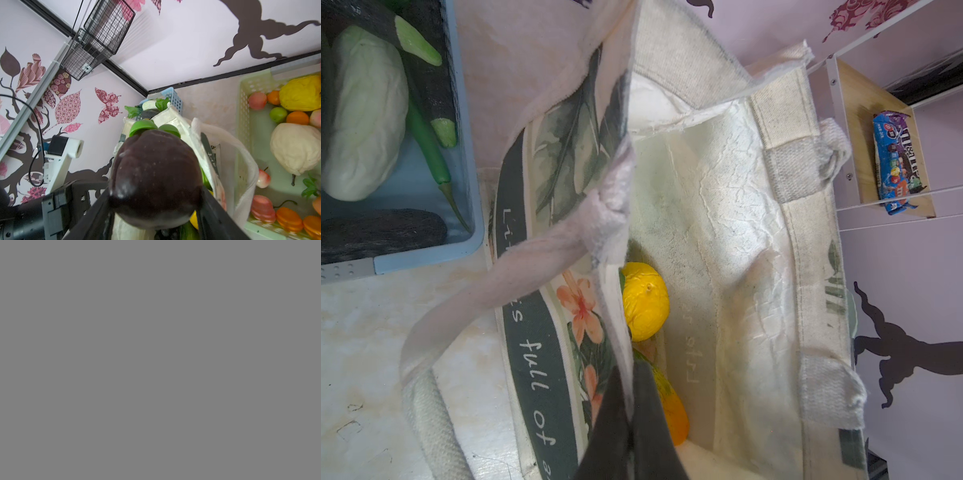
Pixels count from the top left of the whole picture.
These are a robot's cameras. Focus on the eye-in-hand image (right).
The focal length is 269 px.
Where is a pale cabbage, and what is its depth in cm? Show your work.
Location: (362, 121)
Endpoints: (356, 200), (375, 36)
Size in the image = √((375 - 356)² + (200 - 36)²) = 165 px
Real size ≈ 12.2 cm
Depth = focal length × real size / size in the image = 269 × 12.2 / 165 = 19.9 cm
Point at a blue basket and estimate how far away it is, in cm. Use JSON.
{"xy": [425, 255], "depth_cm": 18.5}
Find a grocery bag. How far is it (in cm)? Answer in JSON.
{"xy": [729, 232], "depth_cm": 23.1}
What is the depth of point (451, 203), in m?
0.253
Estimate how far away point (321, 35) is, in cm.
19.0
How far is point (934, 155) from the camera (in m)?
0.550
